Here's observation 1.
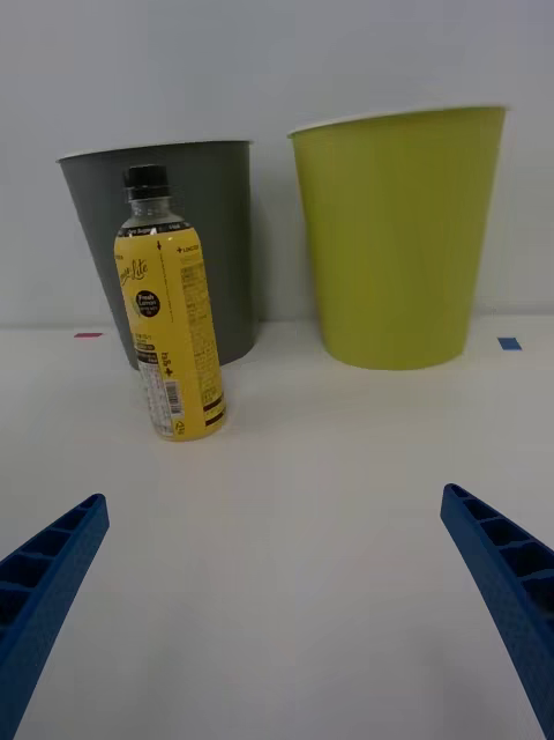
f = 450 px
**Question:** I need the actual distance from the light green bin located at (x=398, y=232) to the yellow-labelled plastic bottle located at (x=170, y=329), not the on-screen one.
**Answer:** 21.5 cm

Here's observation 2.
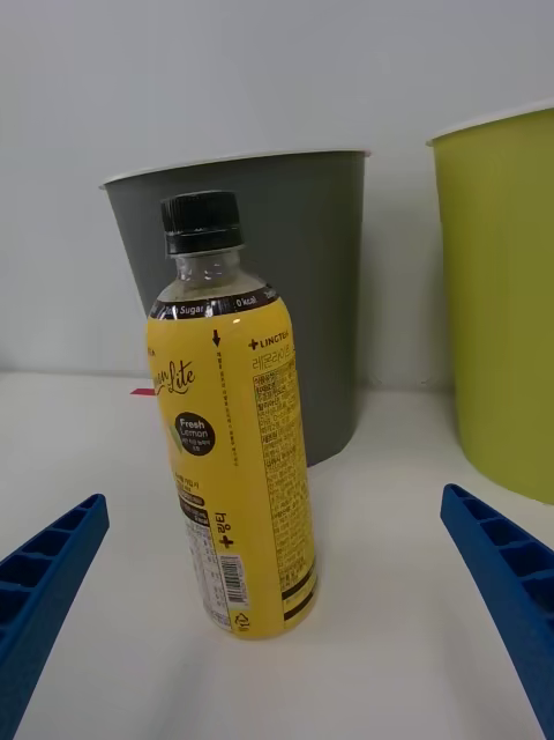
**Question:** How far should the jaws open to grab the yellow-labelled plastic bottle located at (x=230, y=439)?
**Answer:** 5.9 cm

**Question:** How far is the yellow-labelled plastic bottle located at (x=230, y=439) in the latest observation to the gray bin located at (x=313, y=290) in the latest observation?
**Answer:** 16.1 cm

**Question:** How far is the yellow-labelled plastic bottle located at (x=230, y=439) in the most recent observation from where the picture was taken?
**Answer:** 18.0 cm

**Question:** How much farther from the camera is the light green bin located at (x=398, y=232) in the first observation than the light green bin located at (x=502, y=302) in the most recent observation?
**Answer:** 13.2 cm

